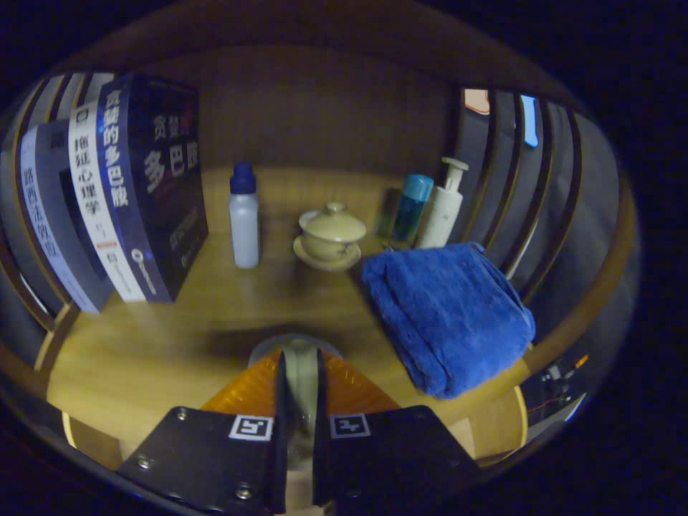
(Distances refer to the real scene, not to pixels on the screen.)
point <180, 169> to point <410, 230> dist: 12.3 inches
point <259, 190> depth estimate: 12.1 inches
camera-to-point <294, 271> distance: 11.0 inches
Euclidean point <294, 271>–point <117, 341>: 8.8 inches
